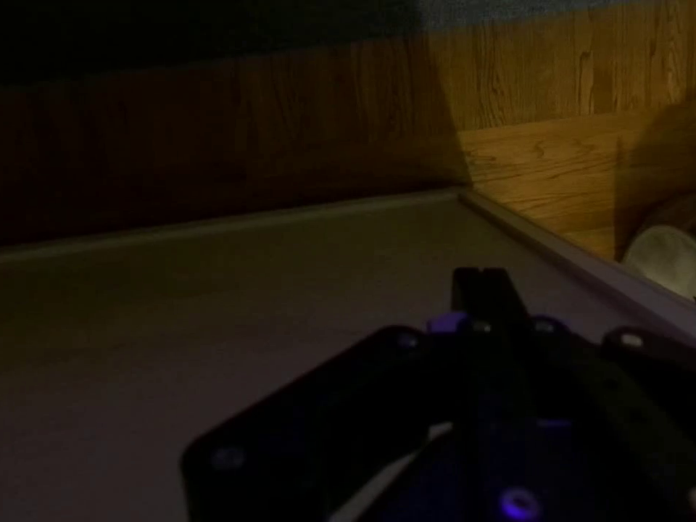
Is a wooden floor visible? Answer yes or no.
yes
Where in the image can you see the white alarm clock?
not in the image
